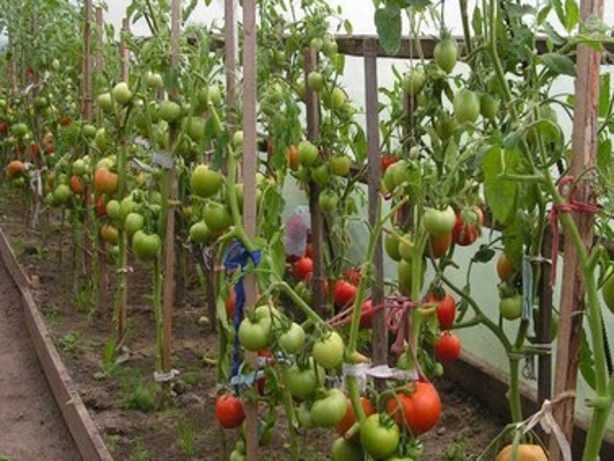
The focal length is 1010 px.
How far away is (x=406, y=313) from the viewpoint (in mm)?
2233

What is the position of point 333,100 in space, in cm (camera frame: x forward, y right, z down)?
(327, 8, -42)

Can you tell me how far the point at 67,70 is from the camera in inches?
210

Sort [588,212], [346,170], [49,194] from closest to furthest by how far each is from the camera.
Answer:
1. [588,212]
2. [346,170]
3. [49,194]

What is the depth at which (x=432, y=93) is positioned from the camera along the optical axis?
90.7 inches

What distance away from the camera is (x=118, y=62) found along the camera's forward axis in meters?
4.77

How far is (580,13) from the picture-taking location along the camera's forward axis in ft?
5.06

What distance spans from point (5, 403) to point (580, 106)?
2.96 m

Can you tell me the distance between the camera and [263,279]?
7.41 feet

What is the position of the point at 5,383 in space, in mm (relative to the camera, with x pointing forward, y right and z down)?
(4094, -1204, 613)

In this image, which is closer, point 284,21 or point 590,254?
point 590,254

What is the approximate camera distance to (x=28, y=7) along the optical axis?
5695mm

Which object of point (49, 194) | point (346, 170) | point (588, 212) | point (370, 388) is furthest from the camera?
point (49, 194)

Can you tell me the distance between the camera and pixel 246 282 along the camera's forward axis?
7.95ft

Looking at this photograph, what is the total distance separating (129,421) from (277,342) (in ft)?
4.63

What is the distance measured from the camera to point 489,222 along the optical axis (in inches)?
117

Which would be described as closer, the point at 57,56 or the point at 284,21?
the point at 284,21

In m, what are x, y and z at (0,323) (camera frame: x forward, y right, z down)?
(4.81, -1.44, 0.44)

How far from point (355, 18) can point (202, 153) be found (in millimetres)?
1238

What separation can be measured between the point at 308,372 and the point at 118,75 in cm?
301

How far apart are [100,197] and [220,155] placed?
5.99ft

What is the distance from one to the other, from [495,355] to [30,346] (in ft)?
7.07

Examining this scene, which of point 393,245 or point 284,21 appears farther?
point 284,21
